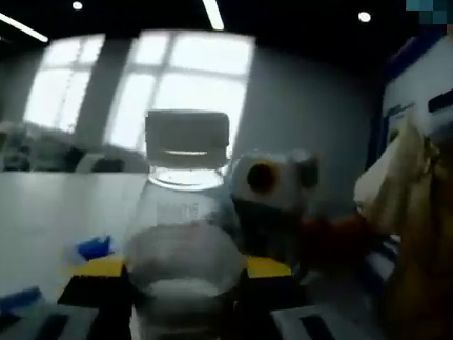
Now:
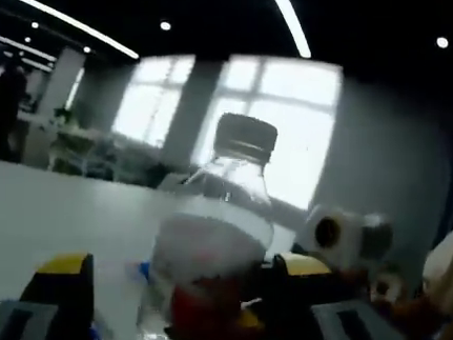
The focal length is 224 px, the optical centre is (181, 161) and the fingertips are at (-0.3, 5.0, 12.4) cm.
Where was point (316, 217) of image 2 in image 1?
[245, 165]
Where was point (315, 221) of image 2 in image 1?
[245, 169]
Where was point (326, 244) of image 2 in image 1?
[264, 190]
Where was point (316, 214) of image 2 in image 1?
[243, 162]
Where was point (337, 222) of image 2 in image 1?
[272, 168]
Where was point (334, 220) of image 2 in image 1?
[268, 166]
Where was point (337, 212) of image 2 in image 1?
[266, 157]
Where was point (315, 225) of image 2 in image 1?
[246, 173]
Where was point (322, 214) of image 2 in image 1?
[250, 161]
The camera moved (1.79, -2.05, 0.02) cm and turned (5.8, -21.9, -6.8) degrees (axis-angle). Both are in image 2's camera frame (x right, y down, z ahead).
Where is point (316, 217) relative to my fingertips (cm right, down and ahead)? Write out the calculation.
In image 1: (245, 165)
Lens distortion: too large to triangulate
Depth: about 16.6 cm
Right of the camera: about 11.8 cm
Down from the camera: about 4.9 cm
Offset = (right, down, depth) - fingertips = (11.8, 4.9, 16.6) - (-0.3, 5.0, 12.4) = (12.1, -0.1, 4.2) cm
Between the fingers? no
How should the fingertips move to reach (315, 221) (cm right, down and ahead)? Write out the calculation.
In image 1: (245, 169)
Lens distortion: too large to triangulate
Depth: about 16.5 cm
Right of the camera: about 11.7 cm
Down from the camera: about 5.3 cm
Offset = (right, down, depth) - fingertips = (11.7, 5.3, 16.5) - (-0.3, 5.0, 12.4) = (12.0, 0.3, 4.1) cm
Between the fingers? no
